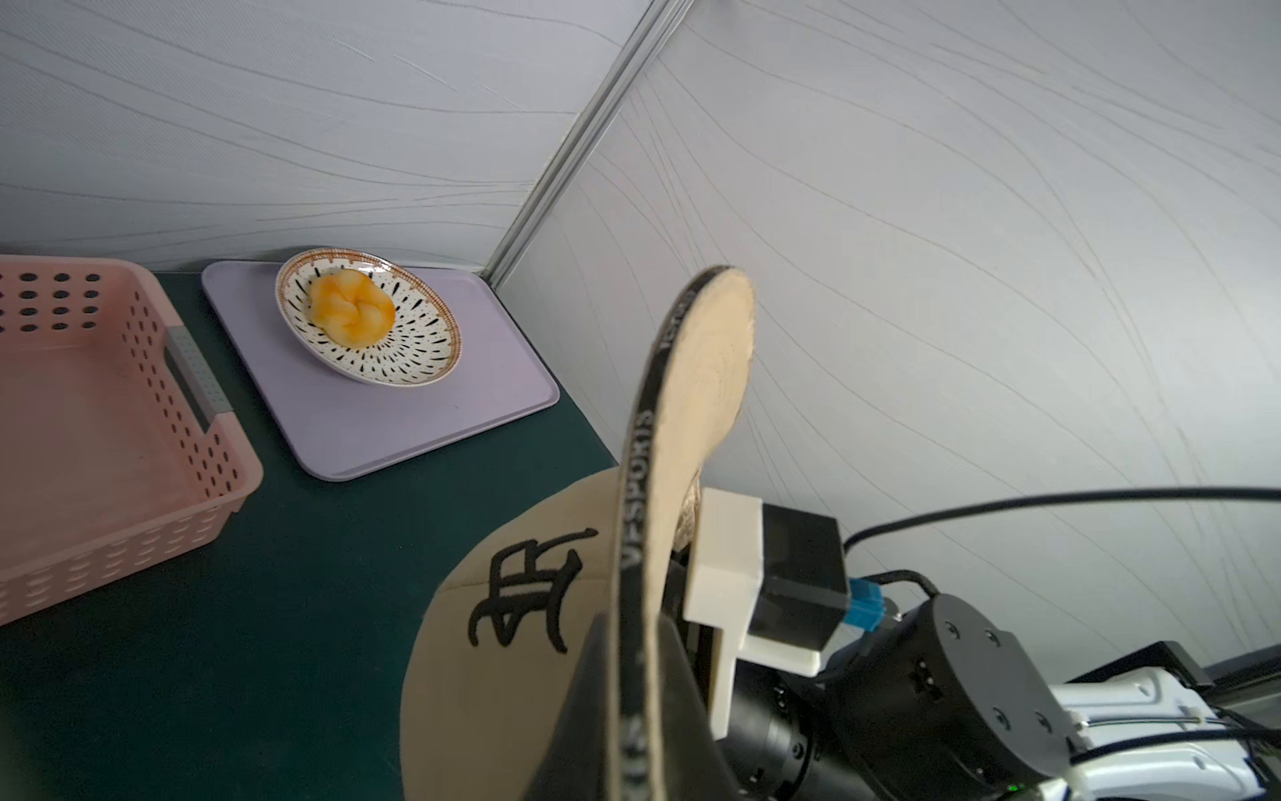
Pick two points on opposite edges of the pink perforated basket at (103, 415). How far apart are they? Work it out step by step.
Actual size ≈ 21.7 cm
Opposite edges: (131, 263), (131, 574)
Apparent size = 574 − 263 = 311 px
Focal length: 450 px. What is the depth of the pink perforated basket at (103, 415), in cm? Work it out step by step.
Distance from the camera = focal length × actual size / apparent size = 450 × 21.7 / 311 = 31.4 cm
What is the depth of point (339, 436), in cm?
45.6
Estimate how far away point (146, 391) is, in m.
0.36
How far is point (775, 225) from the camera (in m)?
0.63
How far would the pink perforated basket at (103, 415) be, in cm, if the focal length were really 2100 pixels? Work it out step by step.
Distance from the camera = focal length × actual size / apparent size = 2100 × 21.7 / 311 = 146.5 cm
